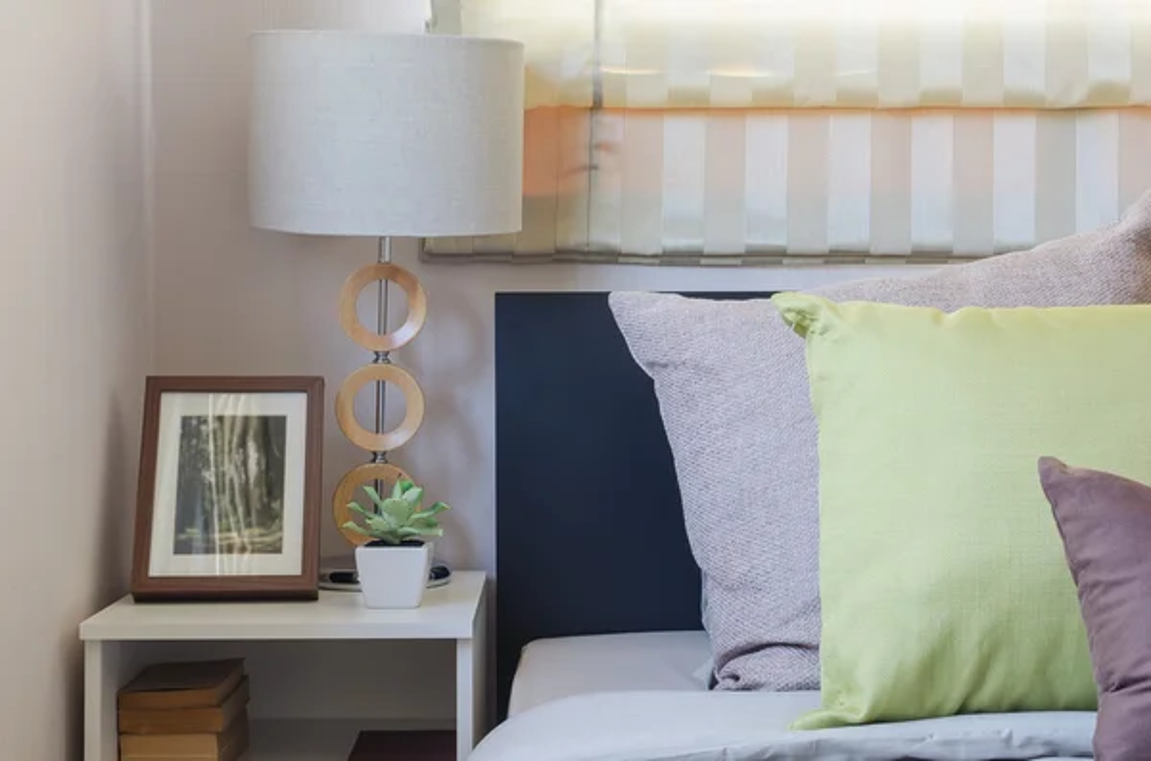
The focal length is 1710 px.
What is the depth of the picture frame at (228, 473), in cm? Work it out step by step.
Opposite edges: (227, 376), (227, 600)
Real size: about 30.1 cm
Size in pixels = 600 - 376 = 224 px
Depth = focal length * real size / size in pixels = 1710 * 30.1 / 224 = 229.8 cm
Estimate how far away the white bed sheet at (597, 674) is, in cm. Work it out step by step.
Opposite edges: (513, 680), (710, 652)
Real size: about 25.2 cm
Size in pixels = sqrt((710 - 513)^2 + (680 - 652)^2) = 199 px
Depth = focal length * real size / size in pixels = 1710 * 25.2 / 199 = 216.5 cm
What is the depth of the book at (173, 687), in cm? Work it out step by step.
Opposite edges: (120, 689), (239, 682)
Real size: about 15.8 cm
Size in pixels = sqrt((239 - 120)^2 + (689 - 682)^2) = 119 px
Depth = focal length * real size / size in pixels = 1710 * 15.8 / 119 = 227.0 cm
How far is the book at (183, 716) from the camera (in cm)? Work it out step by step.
Opposite edges: (118, 733), (249, 697)
Real size: about 17.7 cm
Size in pixels = sqrt((249 - 118)^2 + (733 - 697)^2) = 136 px
Depth = focal length * real size / size in pixels = 1710 * 17.7 / 136 = 222.6 cm
